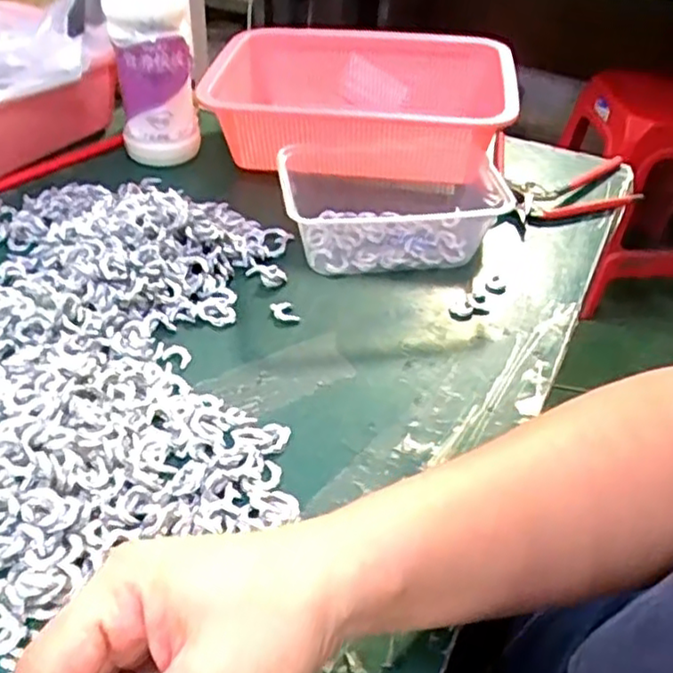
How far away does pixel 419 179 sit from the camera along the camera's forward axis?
1.904 ft

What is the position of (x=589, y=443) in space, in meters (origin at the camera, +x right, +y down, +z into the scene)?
(0.108, 0.046, 0.291)

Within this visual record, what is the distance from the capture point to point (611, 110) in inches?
53.09

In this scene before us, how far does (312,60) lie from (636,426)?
1.663ft

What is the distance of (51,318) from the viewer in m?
0.42

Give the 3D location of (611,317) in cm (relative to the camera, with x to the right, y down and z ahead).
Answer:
(64.5, -4.5, 159.7)

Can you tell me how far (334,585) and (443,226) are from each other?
0.37 meters

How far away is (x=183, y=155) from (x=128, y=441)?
0.32 m

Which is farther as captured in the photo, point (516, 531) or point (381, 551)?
point (516, 531)

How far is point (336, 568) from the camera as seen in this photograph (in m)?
0.23

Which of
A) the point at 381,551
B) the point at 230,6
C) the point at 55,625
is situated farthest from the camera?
the point at 230,6

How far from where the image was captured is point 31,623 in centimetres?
30.1

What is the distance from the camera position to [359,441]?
393 millimetres

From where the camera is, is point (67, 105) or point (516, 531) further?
point (67, 105)

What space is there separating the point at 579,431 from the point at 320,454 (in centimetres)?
14.7

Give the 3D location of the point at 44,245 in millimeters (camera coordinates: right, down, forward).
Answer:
(-206, -64, 480)

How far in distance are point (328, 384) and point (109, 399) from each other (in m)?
0.13

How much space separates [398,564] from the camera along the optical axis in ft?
0.79

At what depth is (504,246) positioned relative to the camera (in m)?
0.54

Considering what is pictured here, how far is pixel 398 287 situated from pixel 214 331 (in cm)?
13.7

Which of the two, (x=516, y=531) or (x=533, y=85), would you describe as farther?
(x=533, y=85)

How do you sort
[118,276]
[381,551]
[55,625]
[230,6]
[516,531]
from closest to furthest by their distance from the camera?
1. [55,625]
2. [381,551]
3. [516,531]
4. [118,276]
5. [230,6]

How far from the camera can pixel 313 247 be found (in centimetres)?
51.7
